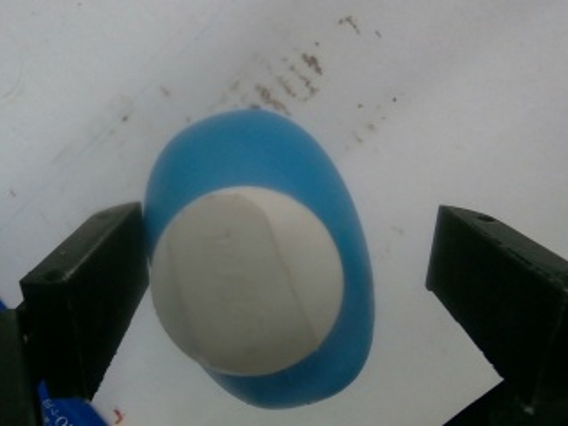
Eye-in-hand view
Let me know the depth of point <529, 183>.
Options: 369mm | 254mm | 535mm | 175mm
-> 254mm
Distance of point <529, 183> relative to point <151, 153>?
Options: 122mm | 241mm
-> 241mm
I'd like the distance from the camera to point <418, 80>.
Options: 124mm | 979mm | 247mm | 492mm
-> 247mm
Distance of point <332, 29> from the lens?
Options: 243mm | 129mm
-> 243mm
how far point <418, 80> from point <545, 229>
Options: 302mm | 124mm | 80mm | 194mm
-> 124mm
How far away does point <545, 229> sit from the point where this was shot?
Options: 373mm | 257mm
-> 257mm
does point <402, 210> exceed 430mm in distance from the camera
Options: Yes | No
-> No
